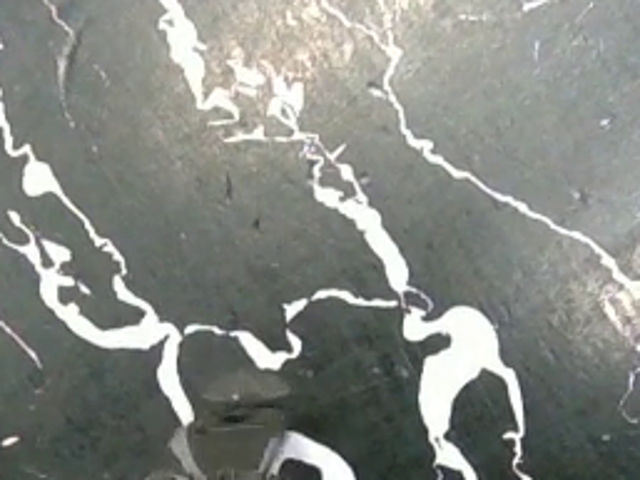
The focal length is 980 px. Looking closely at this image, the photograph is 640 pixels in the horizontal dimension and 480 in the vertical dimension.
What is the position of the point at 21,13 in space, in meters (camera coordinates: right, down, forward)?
(-0.059, -0.045, 0.196)

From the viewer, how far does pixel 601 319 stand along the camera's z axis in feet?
0.619

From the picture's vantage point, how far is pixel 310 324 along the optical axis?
0.195 meters

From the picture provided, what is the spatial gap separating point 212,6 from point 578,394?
0.333 ft

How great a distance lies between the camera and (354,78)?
0.190 metres

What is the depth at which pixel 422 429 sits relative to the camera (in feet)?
0.639

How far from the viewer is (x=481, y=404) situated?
19.3 cm

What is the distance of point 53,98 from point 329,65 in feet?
0.182

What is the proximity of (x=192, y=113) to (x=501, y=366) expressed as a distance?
0.254 ft

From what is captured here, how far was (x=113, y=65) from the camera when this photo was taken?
0.195 m

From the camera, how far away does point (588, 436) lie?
0.627ft

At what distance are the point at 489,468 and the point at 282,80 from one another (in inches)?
3.37

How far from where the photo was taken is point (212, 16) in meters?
0.192

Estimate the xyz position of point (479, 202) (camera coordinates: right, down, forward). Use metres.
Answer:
(0.029, -0.006, 0.189)

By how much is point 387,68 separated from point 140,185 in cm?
5.3

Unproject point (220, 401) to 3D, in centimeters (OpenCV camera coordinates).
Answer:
(-2.1, 3.3, 19.9)

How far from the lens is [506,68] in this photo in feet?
0.612

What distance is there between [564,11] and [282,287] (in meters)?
0.071
